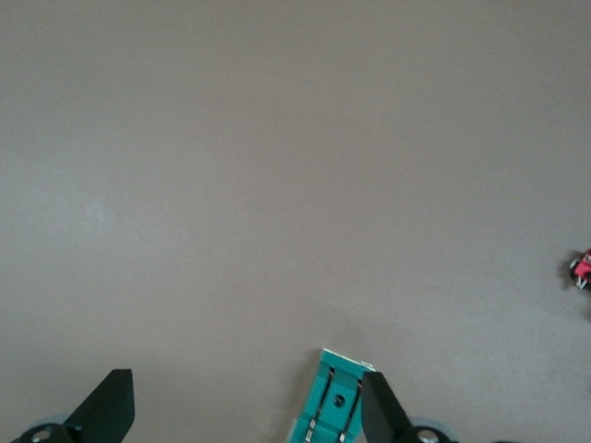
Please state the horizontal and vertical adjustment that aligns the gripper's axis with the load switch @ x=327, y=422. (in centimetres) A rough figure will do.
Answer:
right 5, down 7
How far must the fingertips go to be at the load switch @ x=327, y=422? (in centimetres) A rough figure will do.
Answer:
13
